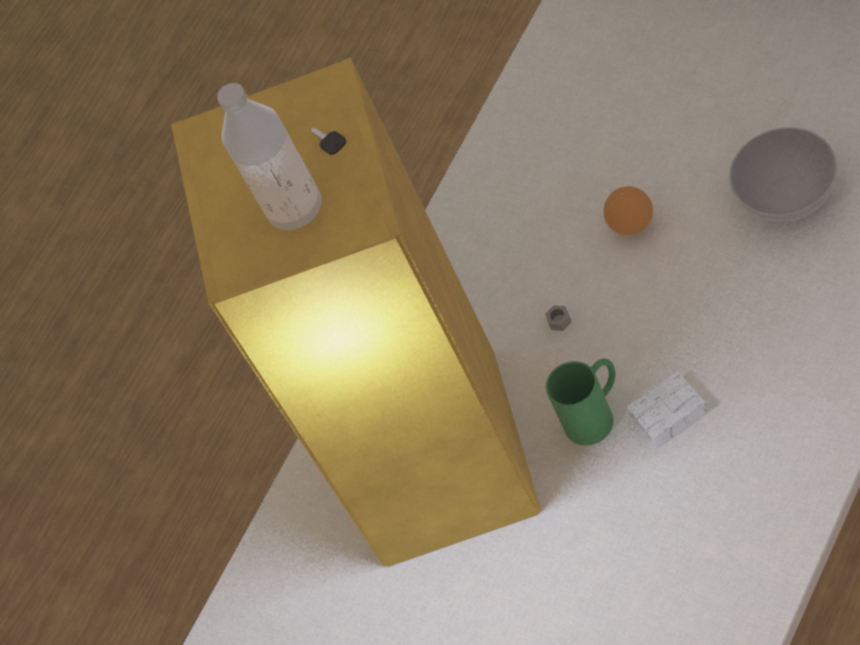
distance from camera to the nut at pixel (561, 322): 3.25 m.
distance from camera to pixel (456, 475): 2.99 m.
distance from camera to the bowl at pixel (783, 174): 3.30 m.
distance from camera to the mug at pixel (582, 401): 3.06 m.
distance from camera to pixel (606, 433): 3.15 m.
